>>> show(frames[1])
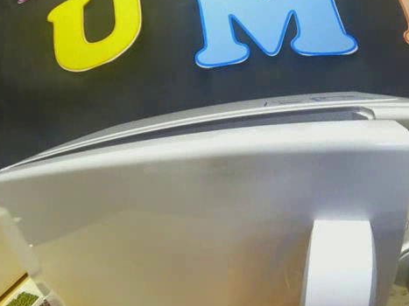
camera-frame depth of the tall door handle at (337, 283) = 76 mm
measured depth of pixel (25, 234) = 199 mm
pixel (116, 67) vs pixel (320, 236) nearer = pixel (320, 236)
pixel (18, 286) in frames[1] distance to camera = 419 mm
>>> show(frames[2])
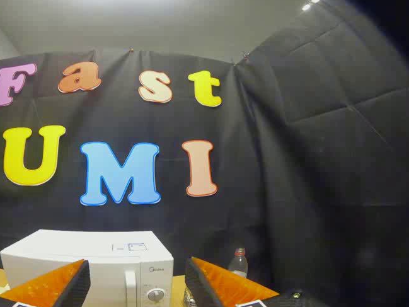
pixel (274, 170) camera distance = 912 mm
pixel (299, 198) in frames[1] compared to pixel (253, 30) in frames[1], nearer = pixel (299, 198) in frames[1]
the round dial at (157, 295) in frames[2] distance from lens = 332 mm
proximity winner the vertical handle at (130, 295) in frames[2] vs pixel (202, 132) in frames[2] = the vertical handle at (130, 295) in frames[2]
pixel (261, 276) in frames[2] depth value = 809 mm
